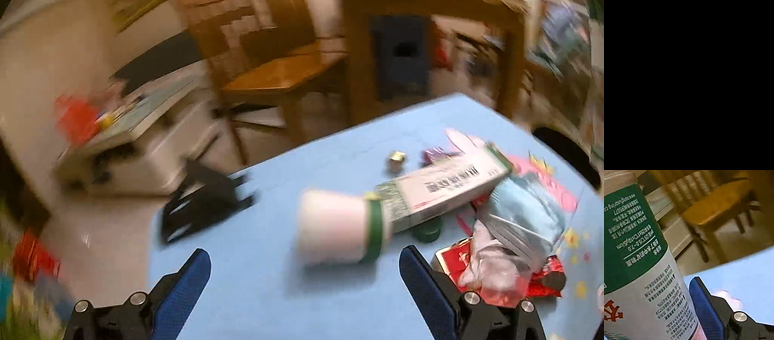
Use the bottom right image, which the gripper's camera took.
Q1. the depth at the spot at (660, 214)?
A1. Around 1463mm.

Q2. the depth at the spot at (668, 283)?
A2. Around 96mm.

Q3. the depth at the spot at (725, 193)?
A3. Around 961mm.

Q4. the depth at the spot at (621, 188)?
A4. Around 74mm.

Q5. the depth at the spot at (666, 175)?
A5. Around 1053mm.

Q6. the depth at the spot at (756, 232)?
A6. Around 1304mm.

